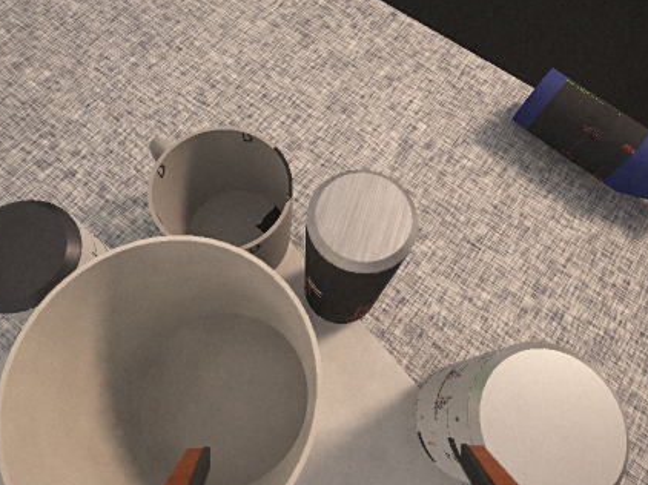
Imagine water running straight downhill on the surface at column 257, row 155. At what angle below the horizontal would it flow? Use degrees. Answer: 88°
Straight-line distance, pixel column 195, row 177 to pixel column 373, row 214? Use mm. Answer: 160 millimeters
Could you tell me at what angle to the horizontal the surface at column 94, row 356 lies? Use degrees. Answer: 89°
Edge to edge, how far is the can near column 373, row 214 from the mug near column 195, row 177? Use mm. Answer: 18 millimeters
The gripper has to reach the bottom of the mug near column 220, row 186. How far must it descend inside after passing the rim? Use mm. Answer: 77 millimeters
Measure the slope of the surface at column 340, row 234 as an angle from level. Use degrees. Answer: 0°
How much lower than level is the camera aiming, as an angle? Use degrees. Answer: 69°
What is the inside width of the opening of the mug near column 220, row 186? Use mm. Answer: 81 millimeters
